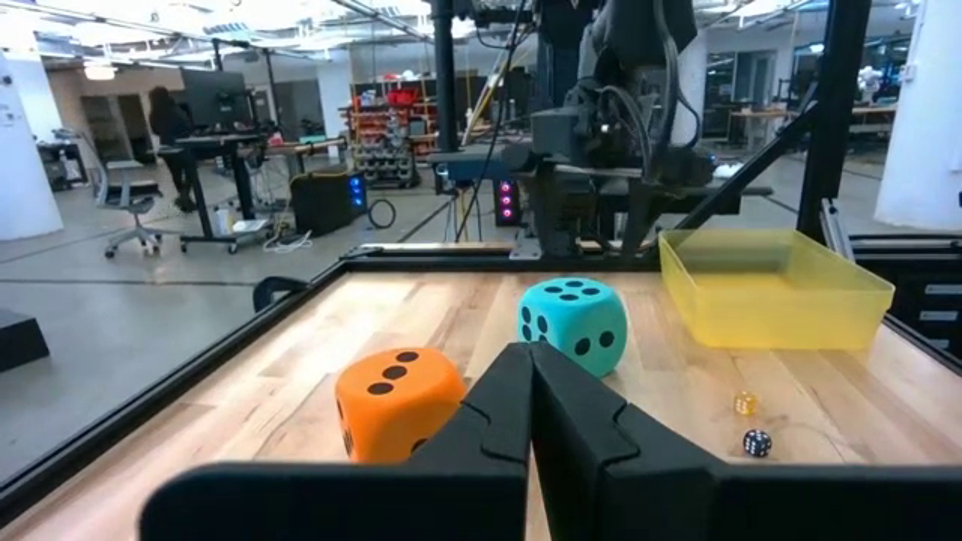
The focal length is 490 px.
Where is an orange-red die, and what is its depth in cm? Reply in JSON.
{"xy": [399, 389], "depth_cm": 31.8}
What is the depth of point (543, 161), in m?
0.465
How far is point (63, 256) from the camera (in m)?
4.581
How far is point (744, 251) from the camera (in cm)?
70.4
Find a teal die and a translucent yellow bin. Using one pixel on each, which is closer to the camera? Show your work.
Teal die: at (573, 317), depth ≈ 43.1 cm
Translucent yellow bin: at (779, 293), depth ≈ 48.3 cm
Comparison: 43.1 < 48.3
Answer: teal die
